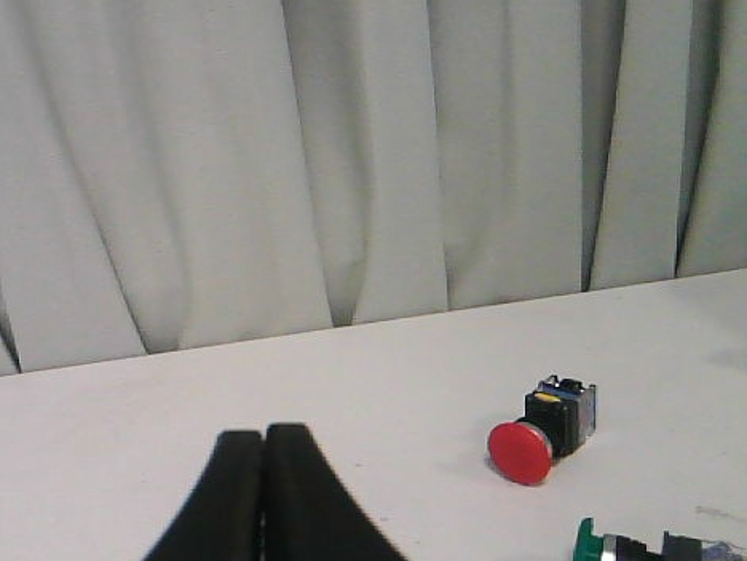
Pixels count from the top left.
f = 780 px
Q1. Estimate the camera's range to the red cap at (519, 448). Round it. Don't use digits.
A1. forty-four centimetres

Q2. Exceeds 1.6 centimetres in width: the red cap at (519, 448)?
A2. yes

